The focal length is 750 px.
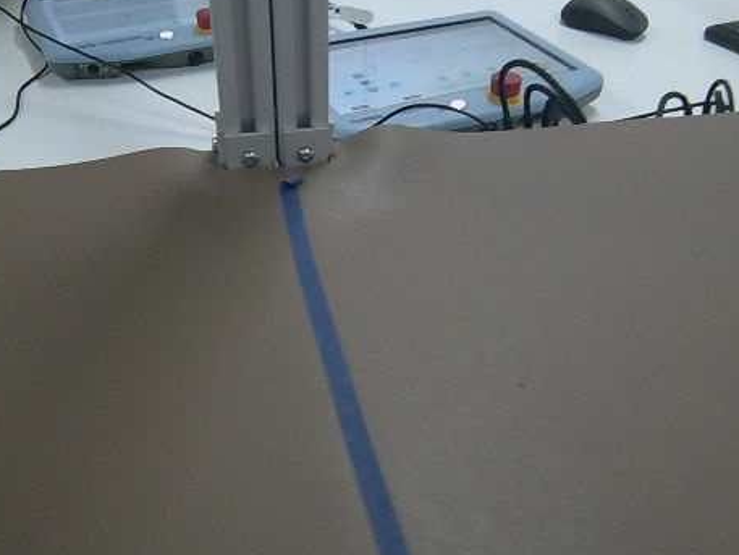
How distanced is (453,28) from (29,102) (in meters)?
0.45

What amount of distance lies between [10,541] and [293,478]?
9.7cm

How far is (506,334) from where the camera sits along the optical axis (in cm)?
33.7

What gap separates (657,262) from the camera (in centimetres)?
38.3

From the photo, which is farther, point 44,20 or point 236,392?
point 44,20

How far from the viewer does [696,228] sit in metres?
0.41

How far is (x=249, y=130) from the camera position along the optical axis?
1.369ft

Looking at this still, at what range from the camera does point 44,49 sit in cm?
75.0

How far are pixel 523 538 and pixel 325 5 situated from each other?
0.27m

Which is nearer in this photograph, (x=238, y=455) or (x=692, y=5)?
(x=238, y=455)

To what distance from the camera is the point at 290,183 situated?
41.5 cm

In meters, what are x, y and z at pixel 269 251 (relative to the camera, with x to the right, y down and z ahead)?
(-0.050, -0.013, 0.375)

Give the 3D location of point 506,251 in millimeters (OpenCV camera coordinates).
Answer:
(70, -13, 384)

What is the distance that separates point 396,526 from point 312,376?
76 millimetres

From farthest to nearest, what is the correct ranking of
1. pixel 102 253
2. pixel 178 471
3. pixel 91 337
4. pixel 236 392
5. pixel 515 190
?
pixel 515 190 → pixel 102 253 → pixel 91 337 → pixel 236 392 → pixel 178 471

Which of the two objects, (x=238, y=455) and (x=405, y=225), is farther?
(x=405, y=225)

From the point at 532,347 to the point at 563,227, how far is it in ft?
0.32

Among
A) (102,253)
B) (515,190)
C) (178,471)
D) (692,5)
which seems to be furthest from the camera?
(692,5)

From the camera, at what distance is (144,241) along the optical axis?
0.38 metres

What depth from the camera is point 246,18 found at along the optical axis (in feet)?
1.24

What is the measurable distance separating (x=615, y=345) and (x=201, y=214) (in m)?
0.22

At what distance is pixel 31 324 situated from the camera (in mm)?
329

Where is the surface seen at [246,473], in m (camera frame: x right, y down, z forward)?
(-0.045, 0.071, 0.273)
